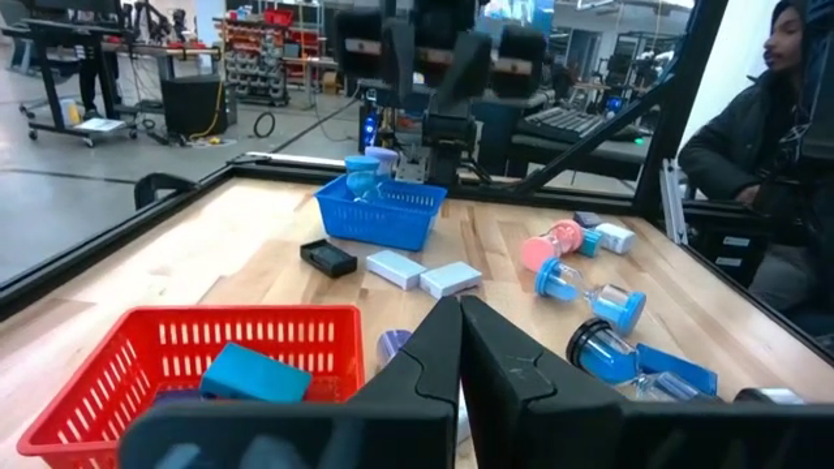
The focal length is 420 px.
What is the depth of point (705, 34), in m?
0.623
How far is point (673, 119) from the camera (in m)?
0.674
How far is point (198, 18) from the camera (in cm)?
455.4
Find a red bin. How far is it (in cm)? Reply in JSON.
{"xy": [158, 352], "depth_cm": 28.4}
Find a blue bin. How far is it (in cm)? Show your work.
Location: (381, 216)
Opposite edges: (318, 203), (434, 220)
Size in the image = sqrt((434 - 318)**2 + (220 - 203)**2) = 117 px
Real size ~ 14.5 cm
Depth = focal length * real size / size in the image = 420 * 14.5 / 117 = 52.1 cm
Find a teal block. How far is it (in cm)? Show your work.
Location: (257, 373)
Opposite edges: (206, 370), (309, 374)
Size in the image = sqrt((309 - 206)**2 + (374 - 370)**2) = 103 px
Real size ~ 6.5 cm
Depth = focal length * real size / size in the image = 420 * 6.5 / 103 = 26.5 cm
